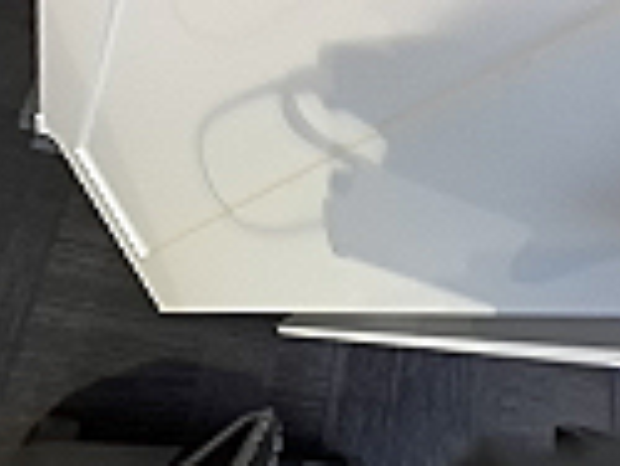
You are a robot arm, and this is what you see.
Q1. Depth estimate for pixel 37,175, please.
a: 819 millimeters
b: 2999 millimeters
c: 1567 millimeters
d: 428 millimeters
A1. a

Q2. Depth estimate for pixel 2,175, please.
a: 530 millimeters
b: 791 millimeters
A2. b

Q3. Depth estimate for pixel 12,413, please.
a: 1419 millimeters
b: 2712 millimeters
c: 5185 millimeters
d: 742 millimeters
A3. d

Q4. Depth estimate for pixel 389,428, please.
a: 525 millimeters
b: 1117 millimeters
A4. b

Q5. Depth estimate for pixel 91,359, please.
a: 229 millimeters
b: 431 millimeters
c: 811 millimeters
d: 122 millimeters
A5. c

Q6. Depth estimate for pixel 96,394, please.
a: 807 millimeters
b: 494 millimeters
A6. a

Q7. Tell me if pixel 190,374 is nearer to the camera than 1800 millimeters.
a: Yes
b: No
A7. a

